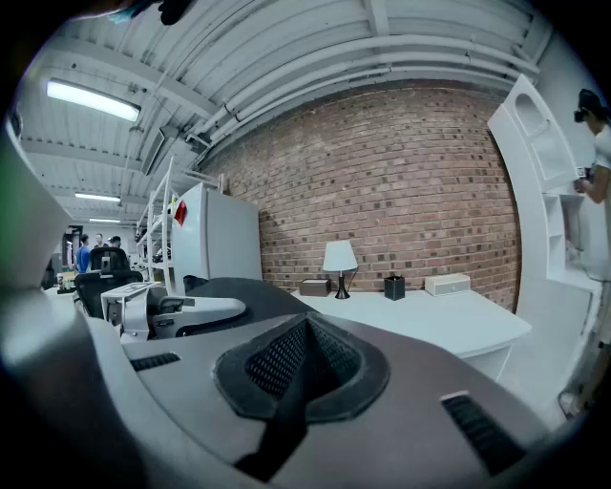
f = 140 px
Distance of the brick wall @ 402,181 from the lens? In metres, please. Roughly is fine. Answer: 0.84 m
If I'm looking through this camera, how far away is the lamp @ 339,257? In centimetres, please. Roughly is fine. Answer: 82 cm
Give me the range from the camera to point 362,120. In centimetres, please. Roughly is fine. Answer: 94 cm
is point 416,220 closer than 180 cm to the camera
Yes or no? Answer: yes
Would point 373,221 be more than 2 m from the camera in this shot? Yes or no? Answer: no
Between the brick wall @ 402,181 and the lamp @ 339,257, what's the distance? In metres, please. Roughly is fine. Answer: 0.68 m
